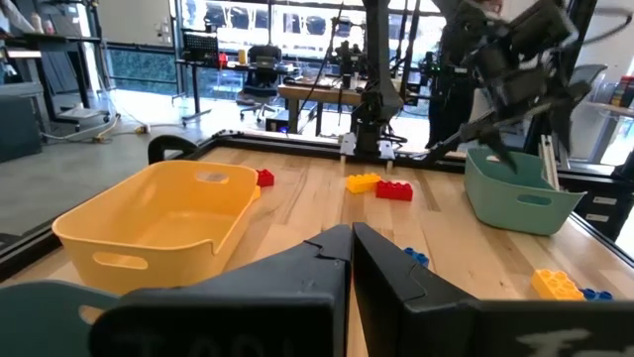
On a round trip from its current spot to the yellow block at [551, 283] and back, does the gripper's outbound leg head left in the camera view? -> no
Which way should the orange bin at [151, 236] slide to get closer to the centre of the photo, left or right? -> right
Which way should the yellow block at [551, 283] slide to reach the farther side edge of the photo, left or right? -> left
